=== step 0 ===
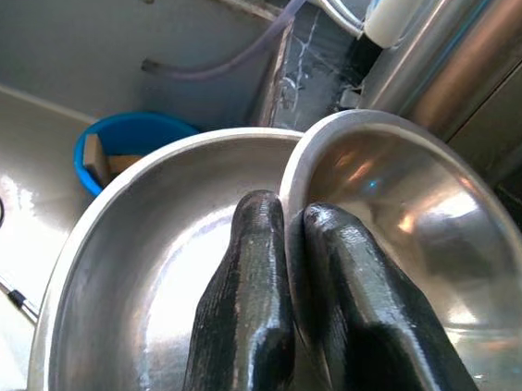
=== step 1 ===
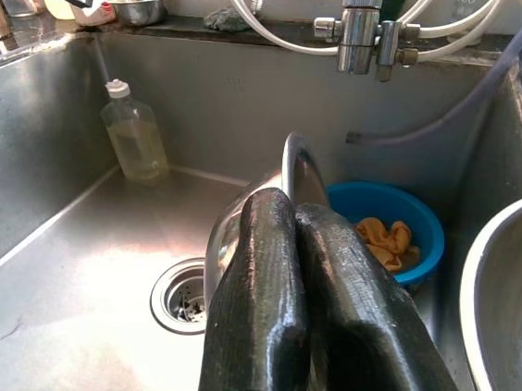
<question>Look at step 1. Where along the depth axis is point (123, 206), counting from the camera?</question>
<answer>Somewhere near 55.4 cm.</answer>
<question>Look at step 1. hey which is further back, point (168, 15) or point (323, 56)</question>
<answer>point (168, 15)</answer>
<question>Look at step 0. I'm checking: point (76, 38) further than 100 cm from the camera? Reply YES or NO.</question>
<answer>NO.</answer>
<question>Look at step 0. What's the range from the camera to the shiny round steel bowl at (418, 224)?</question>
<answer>About 16.9 cm.</answer>
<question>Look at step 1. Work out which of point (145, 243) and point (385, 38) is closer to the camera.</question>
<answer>Closer: point (385, 38)</answer>
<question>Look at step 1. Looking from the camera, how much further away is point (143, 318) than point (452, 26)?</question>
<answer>Around 17.4 cm, I think.</answer>
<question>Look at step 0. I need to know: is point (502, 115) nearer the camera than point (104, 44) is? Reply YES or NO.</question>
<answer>YES.</answer>
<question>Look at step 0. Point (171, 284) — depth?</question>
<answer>13.1 cm from the camera.</answer>
